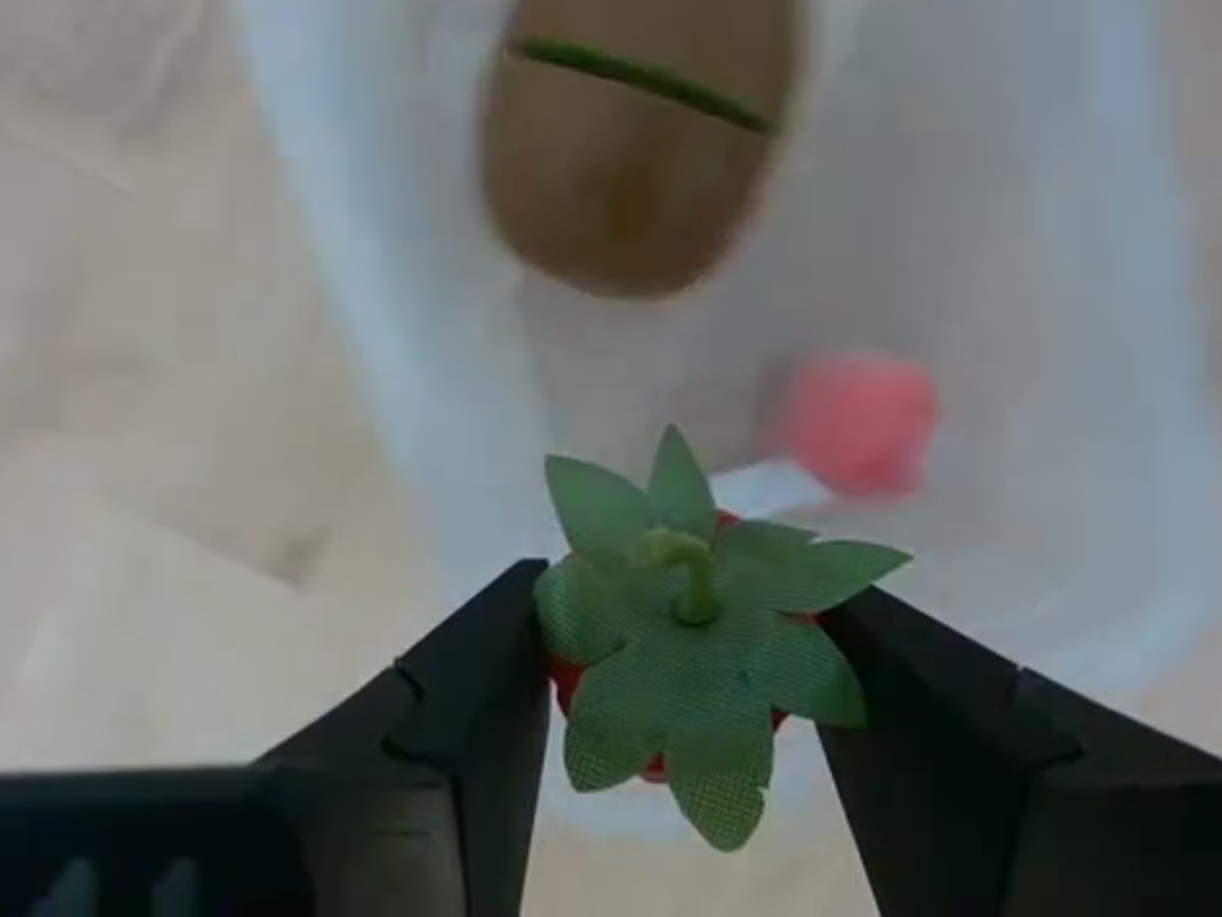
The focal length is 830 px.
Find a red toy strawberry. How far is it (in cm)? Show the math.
Position in the image: (684, 594)
Opposite edges: (546, 575), (863, 707)
Span in the image = sqrt((863 - 546)**2 + (707 - 575)**2) = 343 px
Actual span ~ 3.6 cm
Distance from the camera = focal length * actual span / span in the image = 830 * 3.6 / 343 = 8.7 cm
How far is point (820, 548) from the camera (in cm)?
9.5
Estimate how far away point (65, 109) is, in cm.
15.7
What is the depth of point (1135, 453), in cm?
18.6
